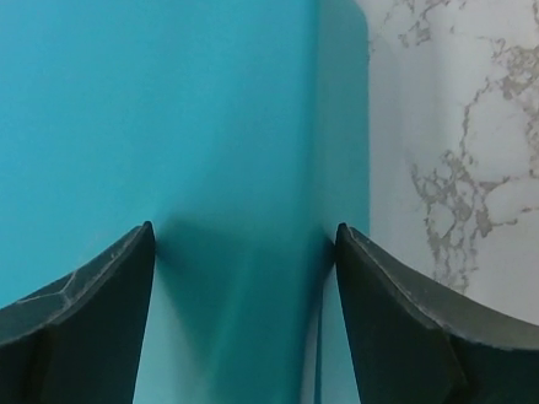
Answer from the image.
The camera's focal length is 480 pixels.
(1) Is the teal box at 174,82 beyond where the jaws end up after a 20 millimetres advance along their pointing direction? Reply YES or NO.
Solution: YES
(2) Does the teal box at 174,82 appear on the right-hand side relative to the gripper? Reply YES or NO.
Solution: NO
